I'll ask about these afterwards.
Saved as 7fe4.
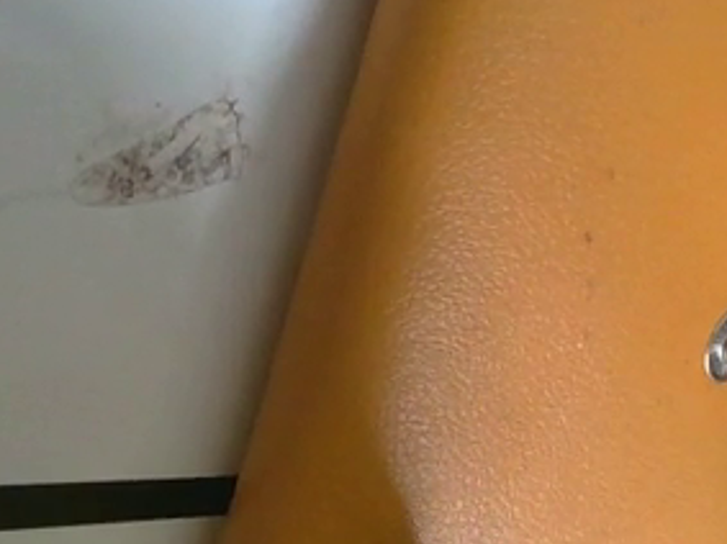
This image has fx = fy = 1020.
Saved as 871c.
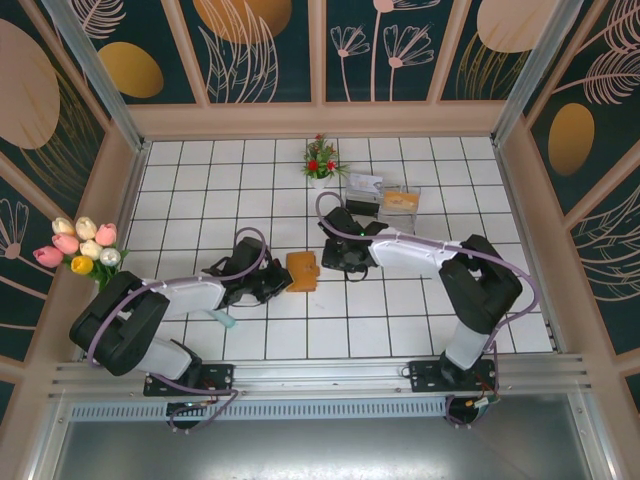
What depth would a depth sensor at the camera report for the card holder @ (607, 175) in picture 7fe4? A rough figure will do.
The camera is 92 mm from the card holder @ (607, 175) in picture 7fe4.
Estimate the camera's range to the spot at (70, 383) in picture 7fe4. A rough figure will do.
About 81 mm.
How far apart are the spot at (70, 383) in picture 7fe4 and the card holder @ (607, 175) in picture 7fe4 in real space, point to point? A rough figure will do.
That's roughly 50 mm.
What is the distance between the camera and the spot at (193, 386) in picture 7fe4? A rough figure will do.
Roughly 89 mm from the viewpoint.
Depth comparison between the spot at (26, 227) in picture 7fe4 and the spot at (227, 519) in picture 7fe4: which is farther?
The spot at (227, 519) in picture 7fe4 is further away.
